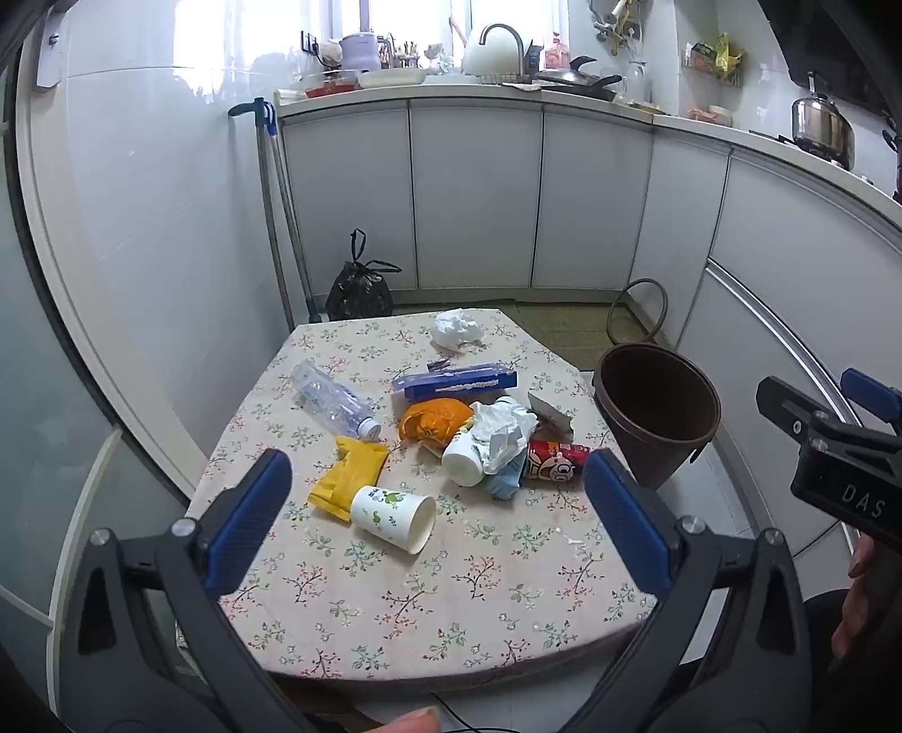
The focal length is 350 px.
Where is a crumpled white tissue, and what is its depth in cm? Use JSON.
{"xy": [458, 329], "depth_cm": 60.2}
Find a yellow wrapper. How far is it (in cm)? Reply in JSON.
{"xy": [348, 469], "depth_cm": 40.2}
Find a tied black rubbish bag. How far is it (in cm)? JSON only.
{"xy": [361, 287], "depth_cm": 98.3}
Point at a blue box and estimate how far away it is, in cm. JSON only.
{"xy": [454, 382], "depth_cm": 48.1}
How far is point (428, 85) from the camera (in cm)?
74.9
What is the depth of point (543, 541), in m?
0.354
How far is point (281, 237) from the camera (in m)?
0.843
